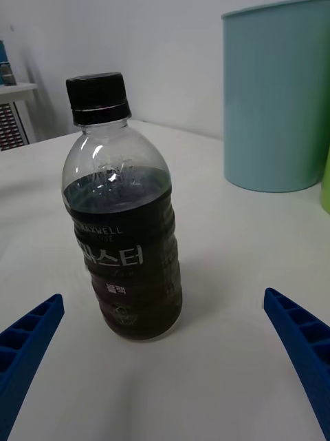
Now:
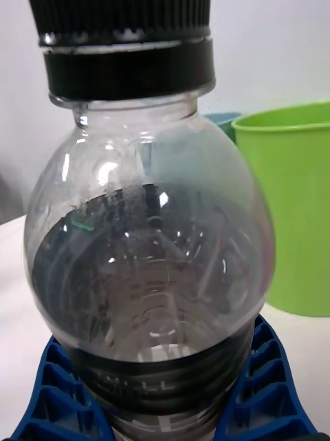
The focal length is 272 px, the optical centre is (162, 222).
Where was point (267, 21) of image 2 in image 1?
out of view
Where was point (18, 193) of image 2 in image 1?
[67, 117]
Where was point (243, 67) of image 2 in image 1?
out of view
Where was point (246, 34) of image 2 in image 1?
out of view
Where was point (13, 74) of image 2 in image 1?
out of view
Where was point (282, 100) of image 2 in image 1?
out of view
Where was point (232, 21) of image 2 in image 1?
out of view
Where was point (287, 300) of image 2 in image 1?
out of view
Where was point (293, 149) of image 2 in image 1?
out of view
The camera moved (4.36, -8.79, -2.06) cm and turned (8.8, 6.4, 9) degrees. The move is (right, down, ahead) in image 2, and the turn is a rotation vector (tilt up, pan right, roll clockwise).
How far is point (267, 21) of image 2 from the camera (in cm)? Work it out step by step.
Same point in image 1: out of view, so can't triangulate
Depth ≈ 35.2 cm
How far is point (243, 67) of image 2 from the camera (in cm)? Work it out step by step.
Same point in image 1: out of view, so can't triangulate
Depth ≈ 39.8 cm
